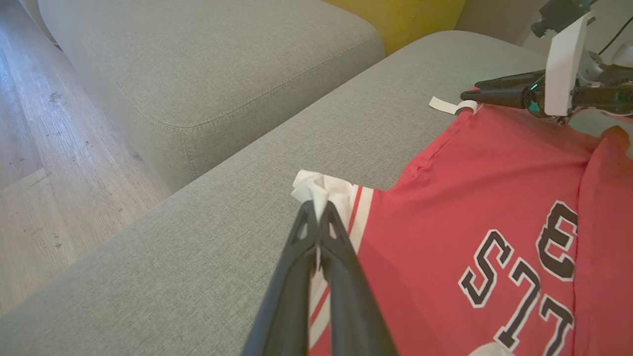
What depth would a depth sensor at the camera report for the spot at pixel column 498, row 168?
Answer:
23.4 centimetres
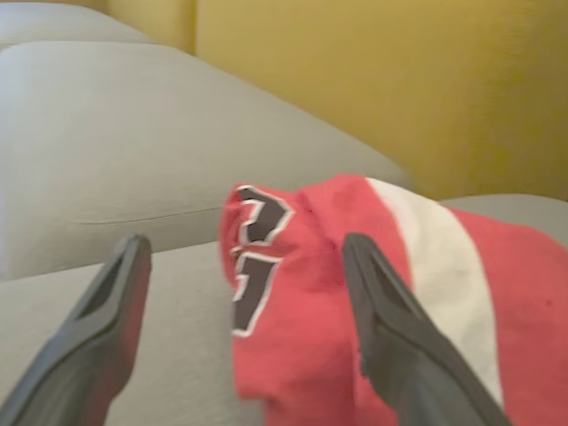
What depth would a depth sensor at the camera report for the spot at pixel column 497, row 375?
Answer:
20.1 centimetres
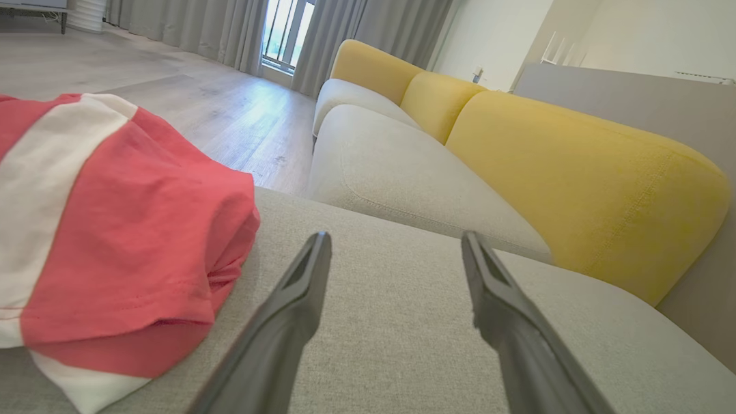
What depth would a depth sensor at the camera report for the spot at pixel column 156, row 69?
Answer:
227.6 centimetres
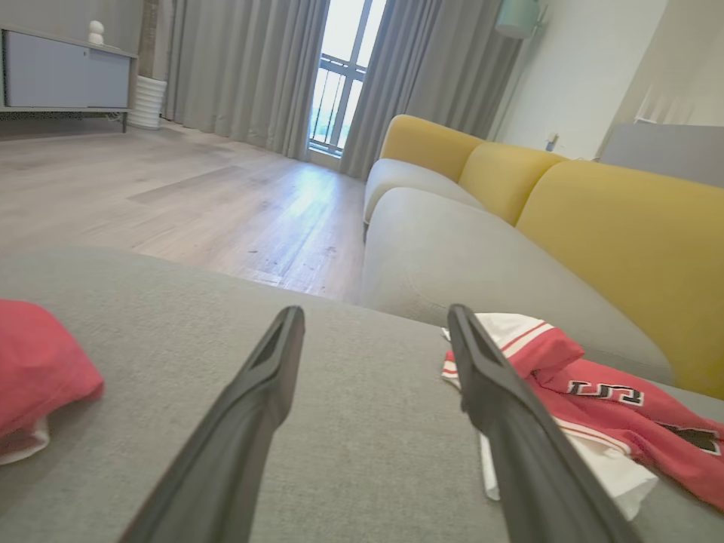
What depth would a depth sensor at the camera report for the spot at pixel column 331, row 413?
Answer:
24.4 centimetres
